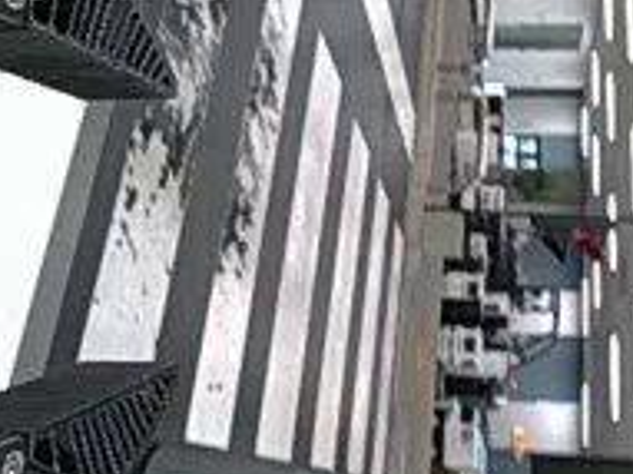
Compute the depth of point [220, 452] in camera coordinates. 114.0 inches
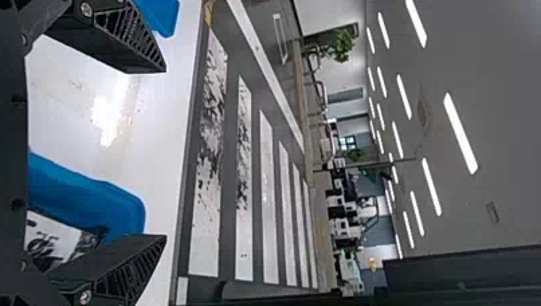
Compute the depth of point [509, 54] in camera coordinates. 109.1 inches
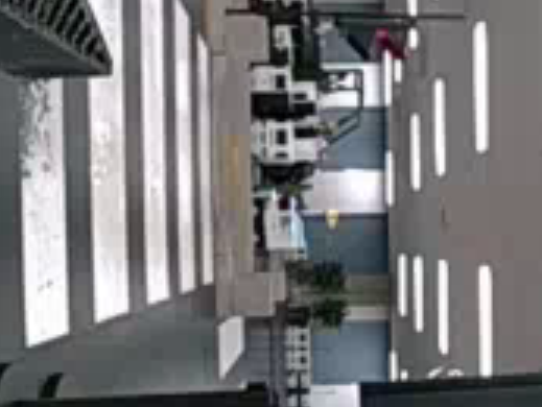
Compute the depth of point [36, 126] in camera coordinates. 107.6 inches
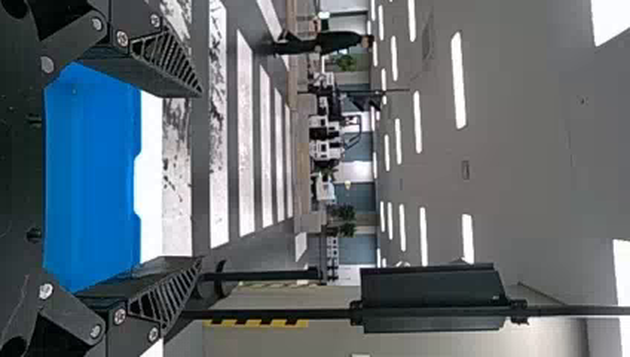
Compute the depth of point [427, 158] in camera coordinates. 246.5 inches
